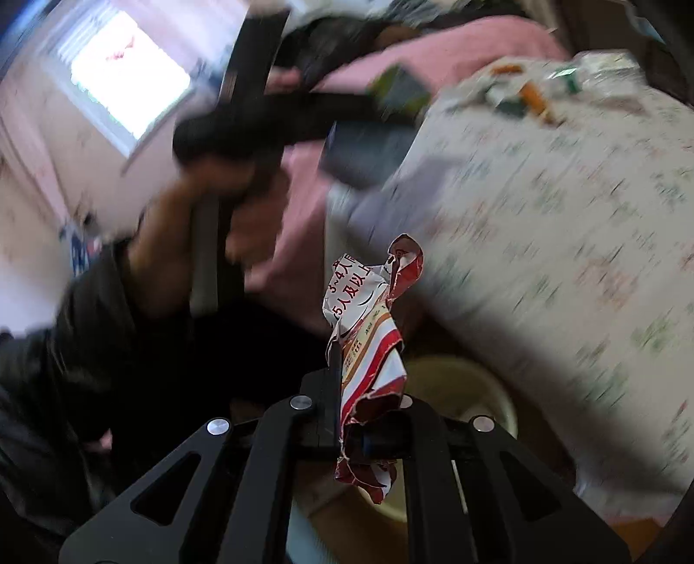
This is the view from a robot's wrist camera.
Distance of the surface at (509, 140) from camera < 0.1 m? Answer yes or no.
No.

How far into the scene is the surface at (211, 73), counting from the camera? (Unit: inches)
37.7 in.

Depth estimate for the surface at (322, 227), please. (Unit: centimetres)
35.9 cm.

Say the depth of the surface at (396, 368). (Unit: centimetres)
7.2 cm.

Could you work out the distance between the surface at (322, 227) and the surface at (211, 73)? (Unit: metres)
1.371 m.

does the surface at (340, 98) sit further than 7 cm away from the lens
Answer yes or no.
Yes.

